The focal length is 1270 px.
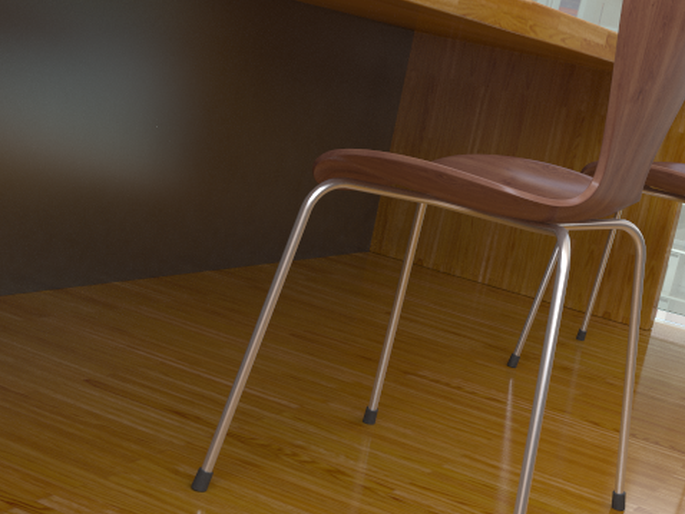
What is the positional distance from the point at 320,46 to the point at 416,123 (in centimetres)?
47

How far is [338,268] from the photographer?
286cm

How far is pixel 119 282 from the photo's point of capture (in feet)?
7.52

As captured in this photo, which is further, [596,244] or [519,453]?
[596,244]

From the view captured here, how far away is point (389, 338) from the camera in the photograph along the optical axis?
1.70 meters

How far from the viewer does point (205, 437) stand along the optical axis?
1559 millimetres

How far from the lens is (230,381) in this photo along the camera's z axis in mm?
1815

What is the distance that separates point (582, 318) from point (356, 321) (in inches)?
28.0

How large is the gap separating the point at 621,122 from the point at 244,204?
143 centimetres

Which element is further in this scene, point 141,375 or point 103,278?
point 103,278

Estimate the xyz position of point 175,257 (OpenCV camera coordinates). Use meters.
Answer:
(-0.32, 0.00, 2.43)

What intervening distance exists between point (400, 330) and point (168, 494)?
41.4 inches

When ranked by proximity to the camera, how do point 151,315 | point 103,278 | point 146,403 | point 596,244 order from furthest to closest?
point 596,244
point 103,278
point 151,315
point 146,403

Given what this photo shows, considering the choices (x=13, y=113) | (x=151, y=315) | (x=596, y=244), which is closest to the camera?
(x=13, y=113)

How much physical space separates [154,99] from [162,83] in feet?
0.11

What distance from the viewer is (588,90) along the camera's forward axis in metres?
2.89

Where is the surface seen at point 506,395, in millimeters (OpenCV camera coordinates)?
(264, 224, 2035)

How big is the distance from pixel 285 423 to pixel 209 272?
0.90 metres

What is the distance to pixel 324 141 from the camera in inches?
111

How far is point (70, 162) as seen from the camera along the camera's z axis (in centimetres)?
210

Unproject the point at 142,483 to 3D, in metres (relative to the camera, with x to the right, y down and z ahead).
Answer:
(-0.21, 0.24, 1.37)

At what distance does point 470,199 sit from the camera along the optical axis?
1.27 metres
